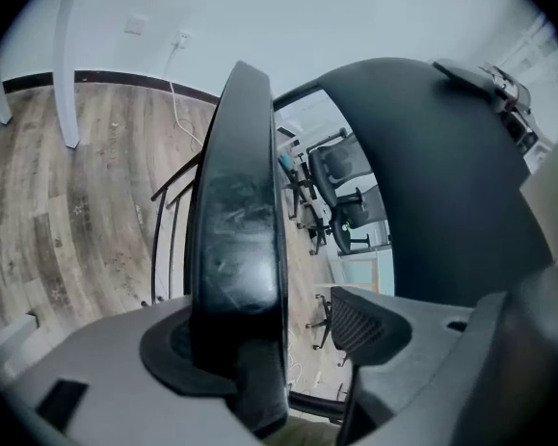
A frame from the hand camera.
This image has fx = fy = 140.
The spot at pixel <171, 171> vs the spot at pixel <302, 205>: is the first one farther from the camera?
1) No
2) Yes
1
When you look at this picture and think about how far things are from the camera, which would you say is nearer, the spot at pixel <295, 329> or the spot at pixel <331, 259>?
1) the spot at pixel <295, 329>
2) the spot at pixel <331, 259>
1
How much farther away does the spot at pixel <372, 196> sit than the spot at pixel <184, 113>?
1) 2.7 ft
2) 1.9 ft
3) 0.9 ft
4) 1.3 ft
1
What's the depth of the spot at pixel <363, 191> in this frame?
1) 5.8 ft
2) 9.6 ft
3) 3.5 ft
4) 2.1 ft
1
